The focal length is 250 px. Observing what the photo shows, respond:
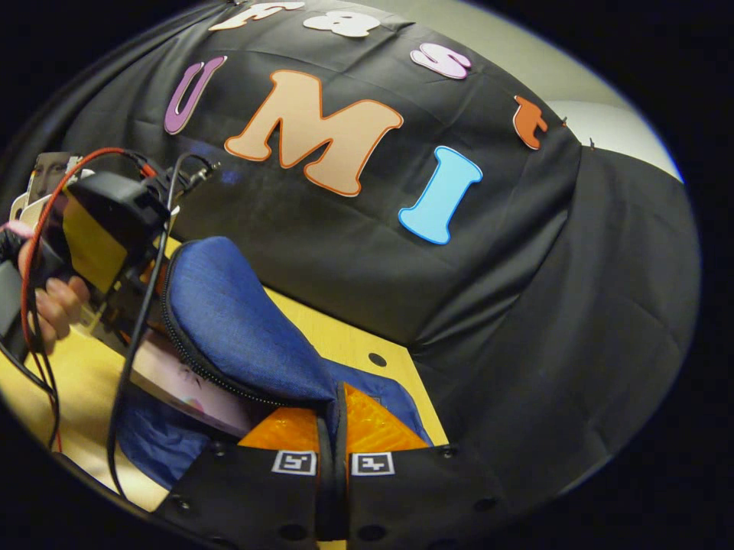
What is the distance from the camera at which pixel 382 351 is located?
0.619 m

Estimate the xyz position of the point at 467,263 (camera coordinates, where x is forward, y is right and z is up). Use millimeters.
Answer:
(669, 293, 37)

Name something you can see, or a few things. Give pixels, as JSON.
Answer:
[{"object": "pink book", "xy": [191, 382]}, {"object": "white bookshelf", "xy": [21, 205]}]

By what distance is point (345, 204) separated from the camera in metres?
0.565

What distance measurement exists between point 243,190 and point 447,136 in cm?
55.9

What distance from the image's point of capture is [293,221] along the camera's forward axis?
1.839 ft

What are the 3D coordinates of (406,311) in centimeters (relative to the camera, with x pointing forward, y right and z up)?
(69.7, 11.6, -11.8)

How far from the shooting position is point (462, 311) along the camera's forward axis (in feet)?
2.329

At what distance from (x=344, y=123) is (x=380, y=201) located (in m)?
0.238

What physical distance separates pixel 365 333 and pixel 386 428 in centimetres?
60.3

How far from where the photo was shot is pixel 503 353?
67.3 centimetres

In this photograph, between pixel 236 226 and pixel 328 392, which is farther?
pixel 236 226

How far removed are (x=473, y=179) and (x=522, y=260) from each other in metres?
0.330

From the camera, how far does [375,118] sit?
476 mm

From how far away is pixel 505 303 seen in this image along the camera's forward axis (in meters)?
0.719

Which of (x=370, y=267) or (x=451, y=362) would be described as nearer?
(x=370, y=267)

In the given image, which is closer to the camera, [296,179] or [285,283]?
[296,179]

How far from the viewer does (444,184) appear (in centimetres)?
58.6
